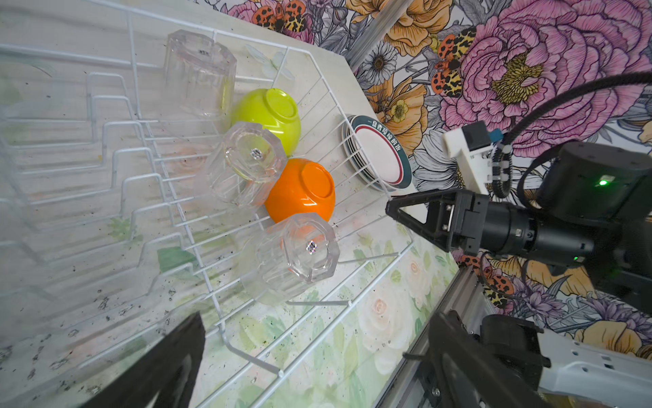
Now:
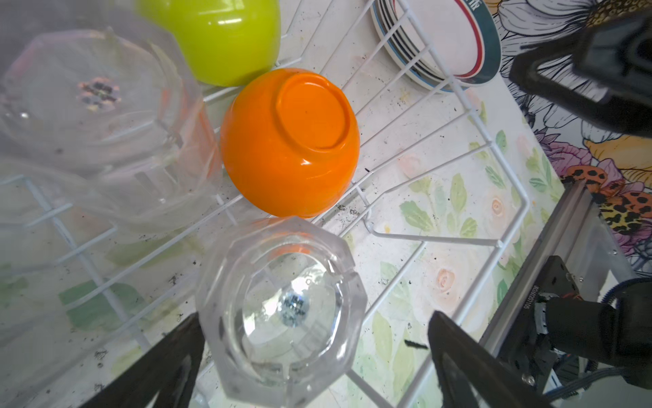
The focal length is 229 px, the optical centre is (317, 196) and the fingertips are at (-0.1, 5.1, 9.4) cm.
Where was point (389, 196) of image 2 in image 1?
[347, 242]
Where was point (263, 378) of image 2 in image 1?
[302, 266]
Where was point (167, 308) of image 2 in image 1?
[213, 275]
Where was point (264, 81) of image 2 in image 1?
[295, 161]
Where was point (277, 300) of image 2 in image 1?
[306, 243]
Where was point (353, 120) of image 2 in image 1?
[333, 188]
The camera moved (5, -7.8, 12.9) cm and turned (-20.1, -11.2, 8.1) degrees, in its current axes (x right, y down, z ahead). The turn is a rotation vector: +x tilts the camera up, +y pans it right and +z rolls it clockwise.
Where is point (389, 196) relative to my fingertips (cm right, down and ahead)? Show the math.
Match in image 1: (347, 242)
Lens distortion: small, but non-square pixels can throw off triangulation
Depth by eye ≈ 26.4 cm
Right of the camera = (x − centre x) × depth ÷ focal length = (389 − 317) × 26.4 ÷ 229 = 8.3 cm
Down from the camera = (y − centre y) × depth ÷ focal length = (196 − 196) × 26.4 ÷ 229 = 0.0 cm
From the fingertips = (right, down, depth) − fingertips = (8.3, 0.0, 26.4) − (-0.1, 5.1, 9.4) = (8.4, -5.1, 17.0) cm
Between the fingers? no
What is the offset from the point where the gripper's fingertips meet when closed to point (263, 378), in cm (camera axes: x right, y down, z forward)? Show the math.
Match in image 1: (302, 266)
Lens distortion: small
Corrected for the turn = (302, 266) rotated by (20.1, 11.2, -8.1) degrees = (351, 182)
Parallax in y = 182 − 378 = -196 px
Pixels from centre = 182 − 196 = -14 px
Depth = (focal length × move down − pixels from centre × move ahead) ÷ parallax = (229 × (-7.8) − (-14) × 12.9) ÷ (-196) = (-1786.2 − (-180.6)) ÷ (-196) = -1605.6 ÷ (-196) = 8.2 cm
Right of the camera ≈ -1.9 cm
Down from the camera ≈ 6.1 cm
From the fingertips = (right, down, depth) − fingertips = (-1.9, 6.1, 8.2) − (-0.1, 5.1, 9.4) = (-1.8, 1.0, -1.2) cm
Between the fingers? yes
